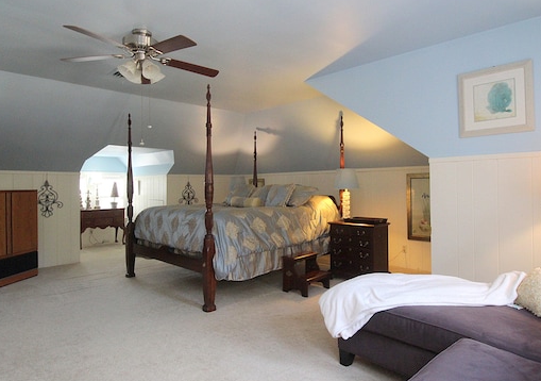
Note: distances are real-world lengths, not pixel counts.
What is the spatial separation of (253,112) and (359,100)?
105 inches

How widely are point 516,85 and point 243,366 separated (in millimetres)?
2904

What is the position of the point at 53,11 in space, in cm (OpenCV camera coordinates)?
(-152, -126, 268)

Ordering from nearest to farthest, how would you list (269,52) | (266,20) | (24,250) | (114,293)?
1. (266,20)
2. (269,52)
3. (114,293)
4. (24,250)

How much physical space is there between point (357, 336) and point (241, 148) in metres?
5.11

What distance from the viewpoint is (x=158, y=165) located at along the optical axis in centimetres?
746

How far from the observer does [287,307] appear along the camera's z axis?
365 cm

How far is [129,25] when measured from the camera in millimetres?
2863

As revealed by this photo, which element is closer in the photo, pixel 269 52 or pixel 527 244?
pixel 527 244

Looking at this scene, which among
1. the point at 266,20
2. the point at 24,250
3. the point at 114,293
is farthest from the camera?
the point at 24,250

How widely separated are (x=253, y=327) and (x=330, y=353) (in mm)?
798

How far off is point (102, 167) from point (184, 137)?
98.6 inches

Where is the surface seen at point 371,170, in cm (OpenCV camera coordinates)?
(149, -29, 535)

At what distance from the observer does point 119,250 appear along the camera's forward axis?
7.02 m

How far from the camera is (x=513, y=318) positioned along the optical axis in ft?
5.98

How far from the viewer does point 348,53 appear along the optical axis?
336cm

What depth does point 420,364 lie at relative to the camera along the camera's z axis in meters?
1.95

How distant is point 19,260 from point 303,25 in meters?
4.63

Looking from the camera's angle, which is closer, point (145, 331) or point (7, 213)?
point (145, 331)

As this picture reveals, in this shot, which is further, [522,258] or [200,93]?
[200,93]

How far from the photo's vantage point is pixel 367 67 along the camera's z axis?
364 cm

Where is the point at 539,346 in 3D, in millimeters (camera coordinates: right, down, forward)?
(1177, 682, 1555)

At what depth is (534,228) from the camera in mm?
2771
